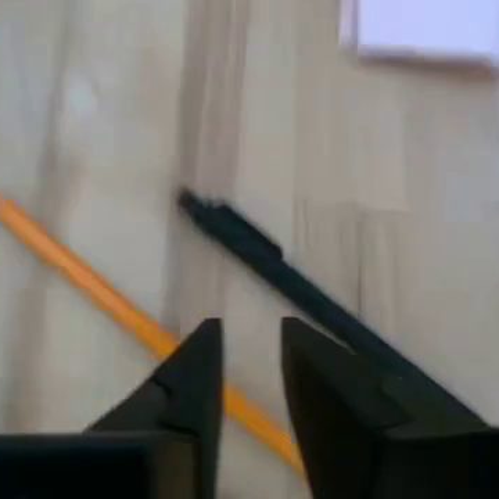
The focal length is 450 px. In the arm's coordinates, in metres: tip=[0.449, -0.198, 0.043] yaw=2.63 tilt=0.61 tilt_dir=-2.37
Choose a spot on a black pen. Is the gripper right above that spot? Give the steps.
Black pen: at (300, 293)
Where the gripper would land: (208, 341)
Error right in the image ≈ 0.033 m
Error up in the image ≈ 0.016 m
Image right, in the arm's axes = (cos(yaw), sin(yaw)) = (cos(2.63), sin(2.63)) = (-0.872, 0.490)
Image up, in the arm's axes = (-sin(yaw), cos(yaw)) = (-0.490, -0.872)
Move = error right × image right + error up × image up = 0.033 × (-0.872, 0.490) + 0.016 × (-0.490, -0.872) = (-0.037, 0.002) m
Goal = tip + move = (0.449, -0.198) + (-0.037, 0.002) = (0.412, -0.196) m
Distance to move = √((-0.037)² + 0.002²) = 0.037 m
Lined up (within 0.02 m)? 0.037 ≥ 0.02, so no
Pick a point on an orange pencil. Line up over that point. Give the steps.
Orange pencil: at (93, 283)
Where the gripper would land: (208, 341)
Error right in the image ≈ -0.040 m
Error up in the image ≈ 0.019 m
Image right, in the arm's axes = (cos(yaw), sin(yaw)) = (cos(2.63), sin(2.63)) = (-0.872, 0.490)
Image up, in the arm's axes = (-sin(yaw), cos(yaw)) = (-0.490, -0.872)
Move = error right × image right + error up × image up = -0.040 × (-0.872, 0.490) + 0.019 × (-0.490, -0.872) = (0.026, -0.036) m
Goal = tip + move = (0.449, -0.198) + (0.026, -0.036) = (0.475, -0.234) m
Distance to move = √(0.026² + (-0.036)²) = 0.044 m
Lined up before the move (within 0.02 m)? 0.044 ≥ 0.02, so no
